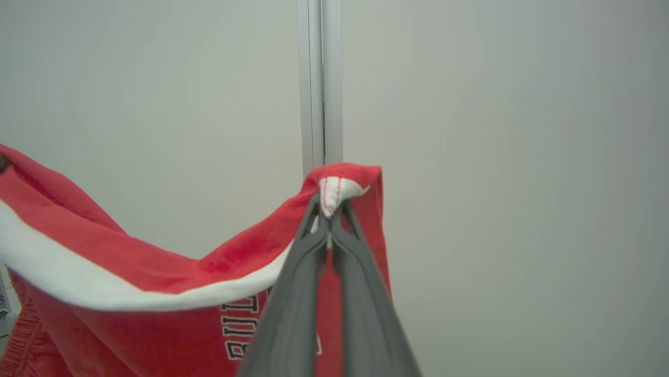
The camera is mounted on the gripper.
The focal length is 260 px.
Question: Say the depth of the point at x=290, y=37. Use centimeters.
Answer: I'd say 40.2 centimeters.

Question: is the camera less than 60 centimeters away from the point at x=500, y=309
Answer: Yep.

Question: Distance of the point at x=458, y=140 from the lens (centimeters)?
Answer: I'd estimate 37.1 centimeters.

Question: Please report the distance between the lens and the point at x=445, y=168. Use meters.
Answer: It's roughly 0.381 meters from the lens.

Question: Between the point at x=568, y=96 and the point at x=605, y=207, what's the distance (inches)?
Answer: About 6.5 inches, straight-line.

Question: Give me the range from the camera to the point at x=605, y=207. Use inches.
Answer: 13.5 inches.

